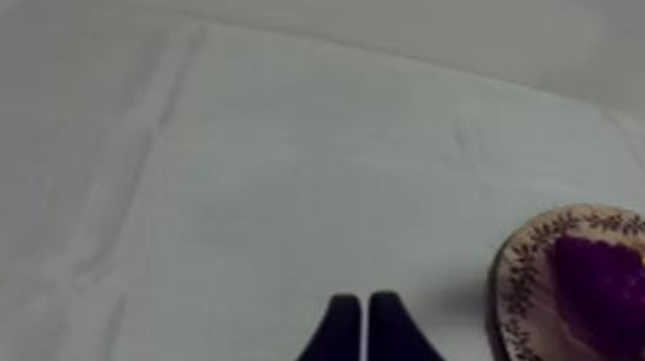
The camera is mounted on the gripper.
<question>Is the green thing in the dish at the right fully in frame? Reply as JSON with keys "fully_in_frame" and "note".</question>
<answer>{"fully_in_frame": false, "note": "the main thing in the dish is purple, not green, and it's cut off by the right edge"}</answer>
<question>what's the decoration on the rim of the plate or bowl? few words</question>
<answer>dark leafy vine pattern</answer>
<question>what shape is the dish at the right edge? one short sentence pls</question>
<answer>It looks round, though part of it is cut off by the frame.</answer>
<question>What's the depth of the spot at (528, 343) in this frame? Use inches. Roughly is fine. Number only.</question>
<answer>14</answer>
